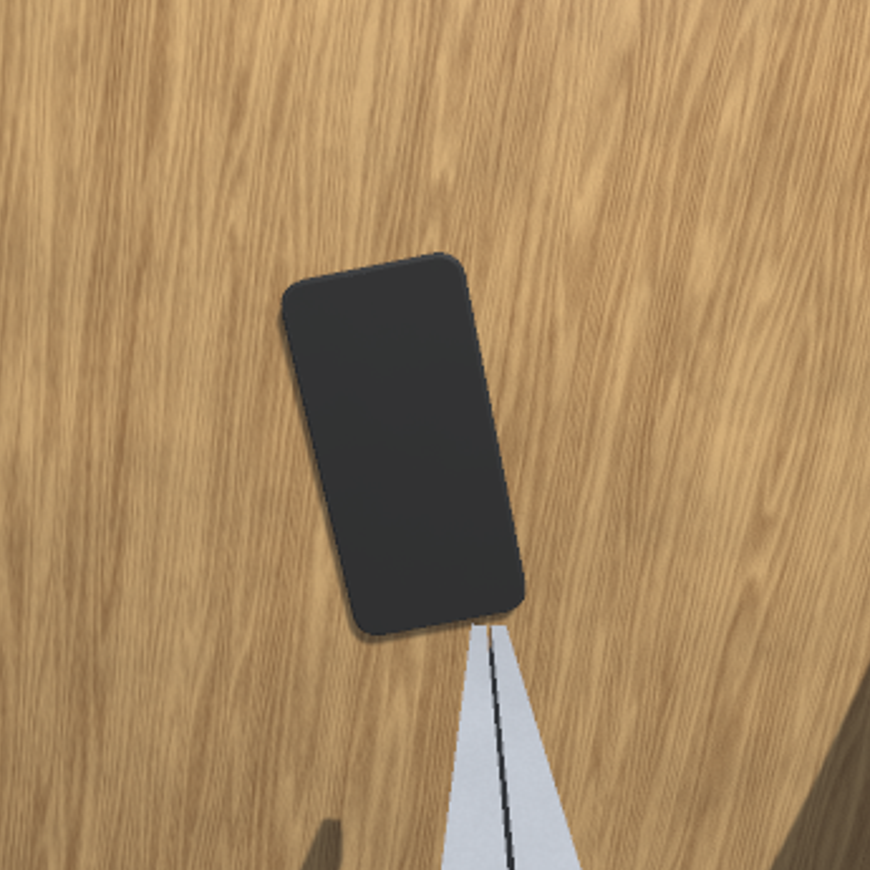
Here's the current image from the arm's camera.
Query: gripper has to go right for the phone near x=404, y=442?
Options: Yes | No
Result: No
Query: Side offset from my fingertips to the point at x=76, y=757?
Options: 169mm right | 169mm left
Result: 169mm left
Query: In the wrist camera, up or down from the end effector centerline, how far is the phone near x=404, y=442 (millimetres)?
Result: 3mm up
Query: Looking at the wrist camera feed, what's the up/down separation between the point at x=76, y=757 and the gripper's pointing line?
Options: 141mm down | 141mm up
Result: 141mm down
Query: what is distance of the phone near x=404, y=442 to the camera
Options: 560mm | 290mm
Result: 290mm
